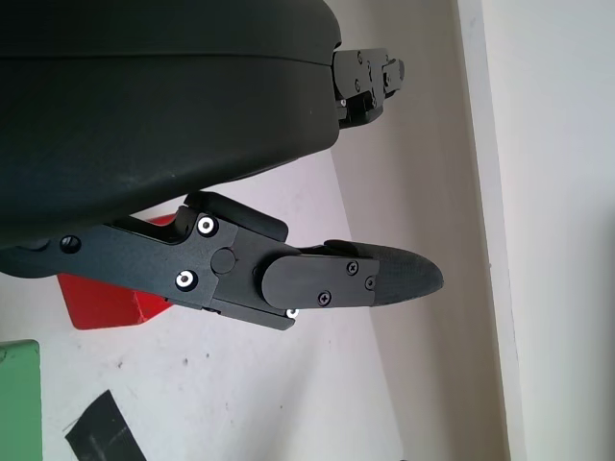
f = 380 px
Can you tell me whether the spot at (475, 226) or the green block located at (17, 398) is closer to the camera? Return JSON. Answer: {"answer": "green block located at (17, 398)"}
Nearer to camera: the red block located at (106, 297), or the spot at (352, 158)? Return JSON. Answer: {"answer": "red block located at (106, 297)"}
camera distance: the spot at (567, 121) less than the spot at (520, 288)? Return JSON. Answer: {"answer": true}
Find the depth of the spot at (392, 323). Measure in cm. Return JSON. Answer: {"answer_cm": 72.8}
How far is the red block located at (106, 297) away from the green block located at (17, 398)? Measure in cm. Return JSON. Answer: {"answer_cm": 7.5}
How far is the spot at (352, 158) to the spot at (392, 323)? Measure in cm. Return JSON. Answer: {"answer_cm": 32.6}
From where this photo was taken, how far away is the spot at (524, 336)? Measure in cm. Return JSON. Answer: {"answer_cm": 68.8}
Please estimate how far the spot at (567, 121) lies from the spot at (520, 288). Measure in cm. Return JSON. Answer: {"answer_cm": 28.6}
